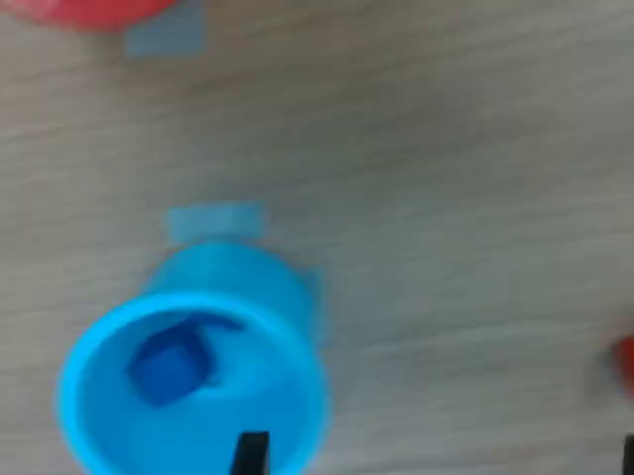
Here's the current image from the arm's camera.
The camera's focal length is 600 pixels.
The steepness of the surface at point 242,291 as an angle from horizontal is 79°.
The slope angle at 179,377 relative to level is 3°.
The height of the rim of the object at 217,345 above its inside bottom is 2.7 inches.
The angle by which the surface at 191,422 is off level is 83°.
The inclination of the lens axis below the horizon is 68°.
